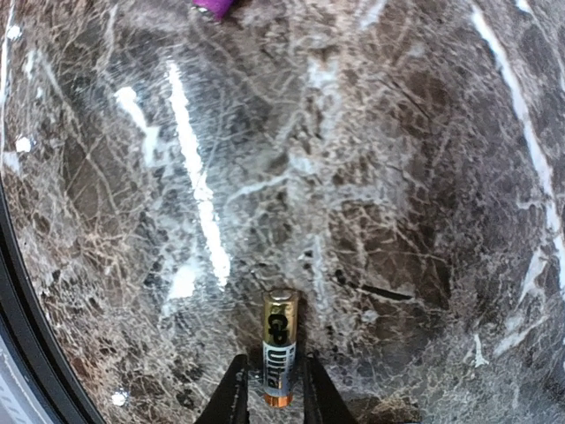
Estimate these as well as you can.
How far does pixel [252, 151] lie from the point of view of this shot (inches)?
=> The camera is 3.3 in from pixel [252, 151].
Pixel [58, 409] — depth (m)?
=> I'd say 0.123 m.
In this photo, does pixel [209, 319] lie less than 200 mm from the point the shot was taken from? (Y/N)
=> Y.
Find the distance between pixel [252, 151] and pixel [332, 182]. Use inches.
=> 0.9 in or so.
